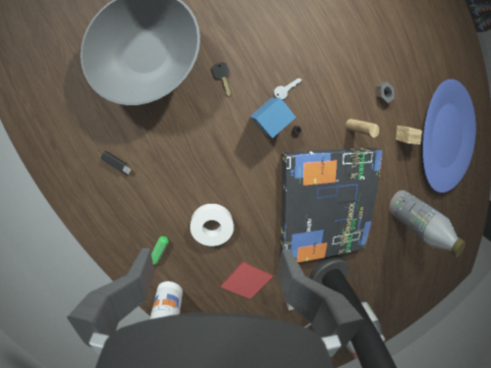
From the end effector fingertips to the nut at (299, 131) it is 0.279m.
Pointing the fingers straight at the key at (285, 89) calls for a shift of 0.101m to the right and 0.101m up.
In end-effector coordinates, the vertical delta from the gripper's pointing axis to the block at (273, 117) is 0.061m up.
The depth at the key at (285, 89) is 0.305m.
The distance separating pixel (308, 152) from the fingertips is 0.276m.
From the hand camera's perspective, the key at (222, 74) is offset from the gripper centerline by 0.120m up.
